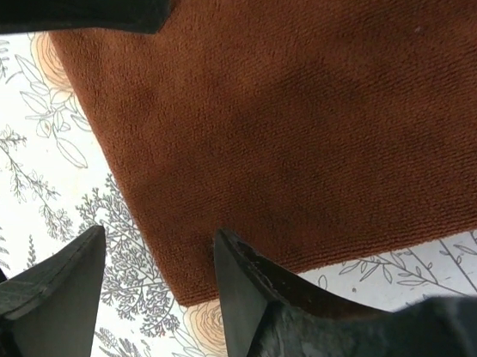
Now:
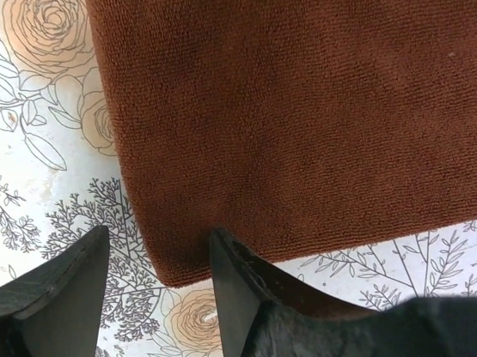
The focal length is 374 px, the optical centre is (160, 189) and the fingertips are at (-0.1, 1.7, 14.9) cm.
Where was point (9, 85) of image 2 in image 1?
[44, 101]
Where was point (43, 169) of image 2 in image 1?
[71, 167]
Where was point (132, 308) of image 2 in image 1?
[153, 301]
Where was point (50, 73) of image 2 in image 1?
[69, 87]
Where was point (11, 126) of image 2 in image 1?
[47, 133]
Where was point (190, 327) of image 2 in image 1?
[209, 328]
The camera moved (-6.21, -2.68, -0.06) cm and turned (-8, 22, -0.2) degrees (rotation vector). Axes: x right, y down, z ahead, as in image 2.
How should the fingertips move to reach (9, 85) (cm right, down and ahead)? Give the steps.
In image 1: (44, 101)
Lens distortion: small
Corrected for the turn = (44, 101) rotated by (8, -22, 0.2) degrees = (-158, 13)
Disparity in x = -158 - 9 = -167 px
Pixels from centre = -158 - 160 = -318 px
Depth = (focal length * move right - pixels from centre * move ahead) / disparity = (374 * (-6.21) - (-318) * (-0.06)) / (-167) = (-2322.54 - 19.08) / (-167) = -2341.62 / (-167) = 14.0 cm
Right of the camera = (x - centre x) * depth / focal length = (9 - 160) * 14.0 / 374 = -5.7 cm
Down from the camera = (y - centre y) * depth / focal length = (85 - 189) * 14.0 / 374 = -3.9 cm
From the fingertips = (right, down, depth) - fingertips = (-5.7, -3.9, 14.0) - (-0.1, 1.7, 14.9) = (-5.6, -5.6, -0.9) cm
Would the fingertips close on that exact spot? no
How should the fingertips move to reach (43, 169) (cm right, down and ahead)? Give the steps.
In image 1: (71, 167)
Lens distortion: small
Corrected for the turn = (71, 167) rotated by (8, -22, 0.2) degrees = (-110, 103)
Disparity in x = -110 - 43 = -153 px
Pixels from centre = -110 - 160 = -270 px
Depth = (focal length * move right - pixels from centre * move ahead) / disparity = (374 * (-6.21) - (-270) * (-0.06)) / (-153) = (-2322.54 - 16.2) / (-153) = -2338.74 / (-153) = 15.3 cm
Right of the camera = (x - centre x) * depth / focal length = (43 - 160) * 15.3 / 374 = -4.8 cm
Down from the camera = (y - centre y) * depth / focal length = (169 - 189) * 15.3 / 374 = -0.8 cm
From the fingertips = (right, down, depth) - fingertips = (-4.8, -0.8, 15.3) - (-0.1, 1.7, 14.9) = (-4.7, -2.5, 0.4) cm
Would the fingertips close on that exact spot? no
